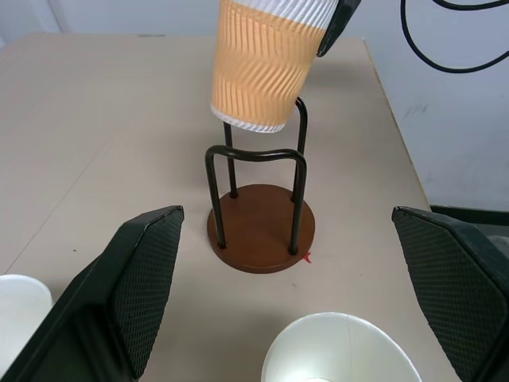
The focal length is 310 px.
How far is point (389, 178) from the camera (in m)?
0.35
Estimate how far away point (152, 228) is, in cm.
7.7
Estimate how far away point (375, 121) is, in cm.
42.9
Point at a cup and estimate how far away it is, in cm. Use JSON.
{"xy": [269, 39], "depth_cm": 17.8}
